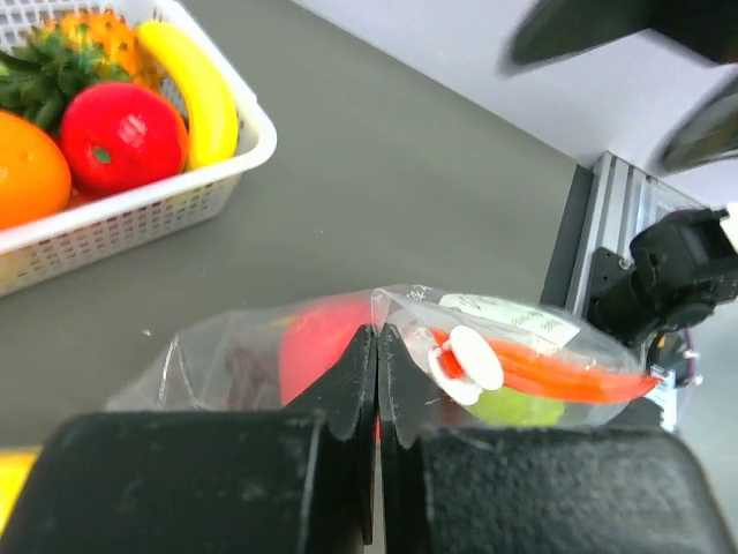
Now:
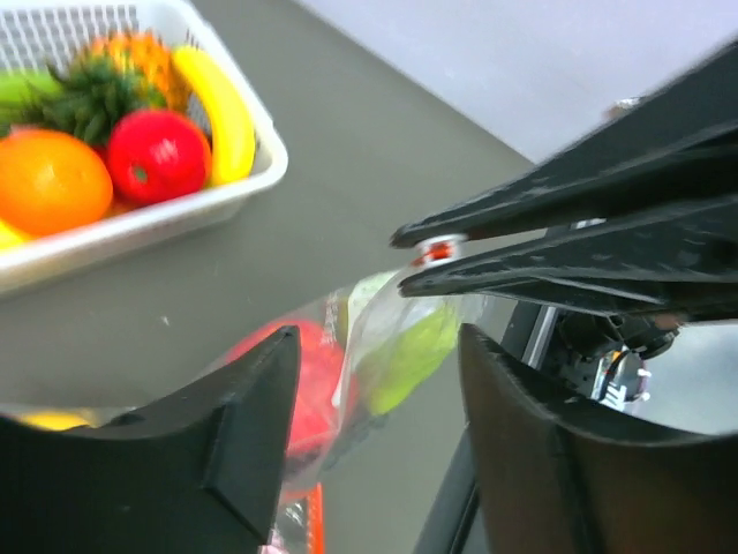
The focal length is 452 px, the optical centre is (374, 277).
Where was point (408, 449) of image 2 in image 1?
hidden
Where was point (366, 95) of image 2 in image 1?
[356, 79]
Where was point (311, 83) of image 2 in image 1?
[297, 70]
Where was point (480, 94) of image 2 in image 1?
[477, 73]
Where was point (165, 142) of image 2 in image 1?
[130, 117]
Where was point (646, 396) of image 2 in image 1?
[698, 380]
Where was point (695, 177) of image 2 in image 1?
moved
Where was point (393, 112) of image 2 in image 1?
[387, 95]
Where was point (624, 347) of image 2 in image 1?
[665, 326]
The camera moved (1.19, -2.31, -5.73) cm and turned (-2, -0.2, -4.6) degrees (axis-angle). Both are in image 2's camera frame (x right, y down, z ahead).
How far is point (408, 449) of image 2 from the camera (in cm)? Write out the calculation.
Same point in image 1: hidden, so can't triangulate
Depth by eye ≈ 43.3 cm
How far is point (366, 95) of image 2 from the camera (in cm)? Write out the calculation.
Same point in image 1: (356, 79)
Lens distortion: small
Corrected for the turn = (356, 79) rotated by (2, 0.2, 4.6) degrees = (374, 59)
Disparity in y = 59 − 95 = -36 px
Pixels from centre = 59 − 277 = -218 px
Depth = (focal length × move down − pixels from centre × move ahead) / disparity = (452 × (-2.31) − (-218) × (-5.73)) / (-36) = (-1044.12 − 1249.14) / (-36) = -2293.26 / (-36) = 63.7 cm
